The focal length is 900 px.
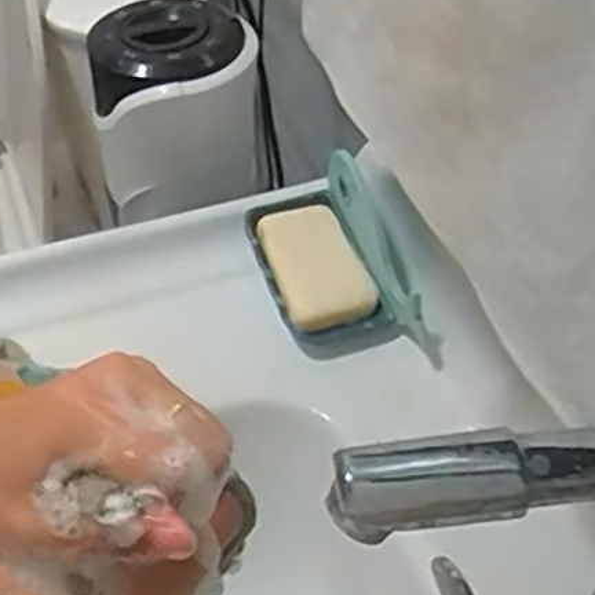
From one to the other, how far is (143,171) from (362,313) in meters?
0.221

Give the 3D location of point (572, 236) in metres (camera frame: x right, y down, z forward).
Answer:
(0.105, -0.024, 0.349)

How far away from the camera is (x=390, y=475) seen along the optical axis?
0.933 ft

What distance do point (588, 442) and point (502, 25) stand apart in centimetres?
16.8

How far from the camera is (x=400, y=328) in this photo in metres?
0.615

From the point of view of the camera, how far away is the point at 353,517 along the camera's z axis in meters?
0.277

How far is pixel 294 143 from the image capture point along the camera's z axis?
3.273 ft

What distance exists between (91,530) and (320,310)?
1.154 ft

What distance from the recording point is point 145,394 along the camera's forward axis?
30.6 centimetres

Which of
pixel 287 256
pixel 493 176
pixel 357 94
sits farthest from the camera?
pixel 287 256

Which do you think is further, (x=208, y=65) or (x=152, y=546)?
(x=208, y=65)

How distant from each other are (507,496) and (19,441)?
155mm

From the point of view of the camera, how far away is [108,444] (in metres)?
0.289

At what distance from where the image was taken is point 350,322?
620 mm

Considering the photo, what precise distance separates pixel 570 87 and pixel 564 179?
0.125 ft

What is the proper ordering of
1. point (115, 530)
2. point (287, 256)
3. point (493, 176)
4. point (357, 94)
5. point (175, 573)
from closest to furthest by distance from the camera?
point (115, 530)
point (175, 573)
point (493, 176)
point (357, 94)
point (287, 256)

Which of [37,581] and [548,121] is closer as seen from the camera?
[37,581]

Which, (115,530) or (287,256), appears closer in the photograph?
(115,530)

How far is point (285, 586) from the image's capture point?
607 millimetres

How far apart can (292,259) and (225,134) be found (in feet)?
0.394

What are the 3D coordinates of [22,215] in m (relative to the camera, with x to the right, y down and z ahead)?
(-0.411, -0.124, 1.319)

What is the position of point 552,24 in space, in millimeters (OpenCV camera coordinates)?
(92, -99, 323)

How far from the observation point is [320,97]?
3.077 feet
